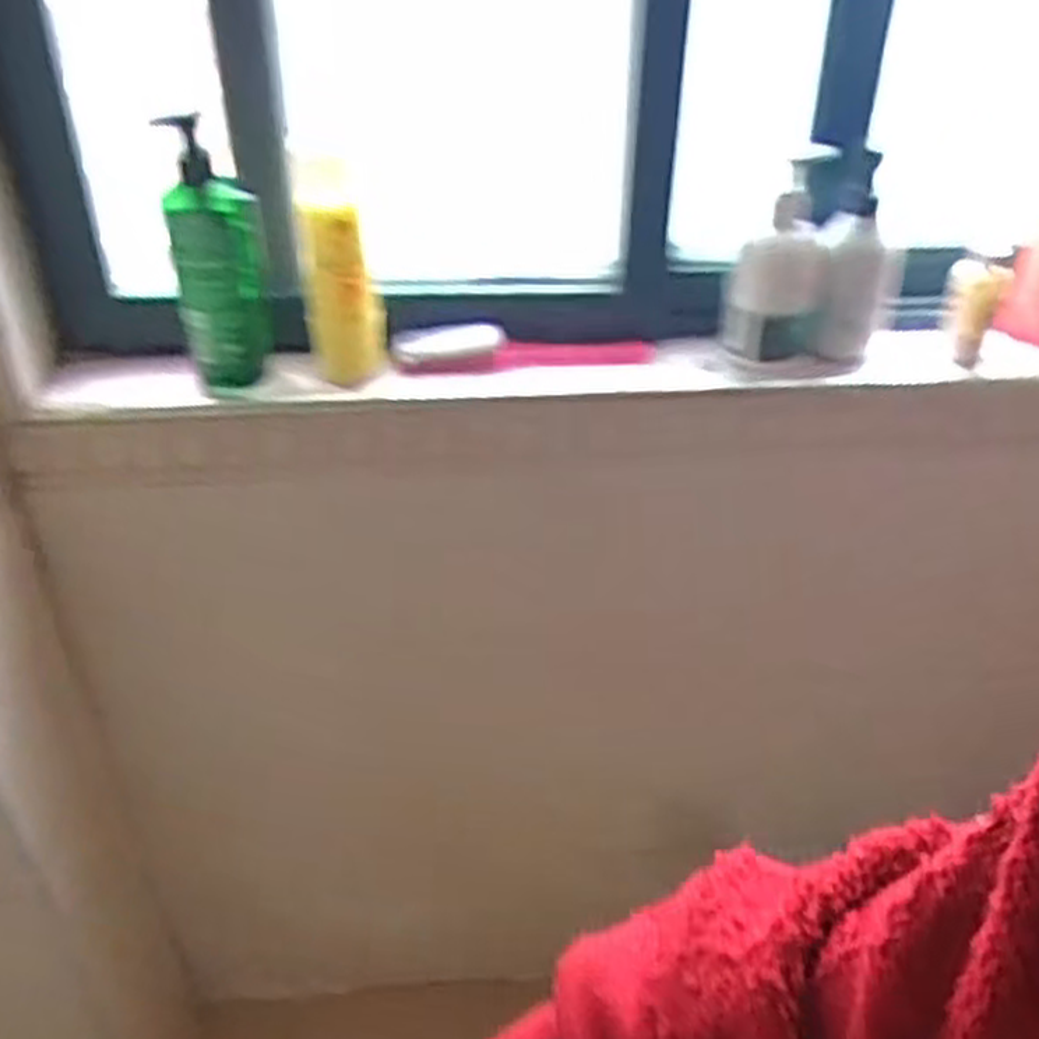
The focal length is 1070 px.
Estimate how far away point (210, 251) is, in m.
0.854
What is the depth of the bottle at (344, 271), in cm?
88.6
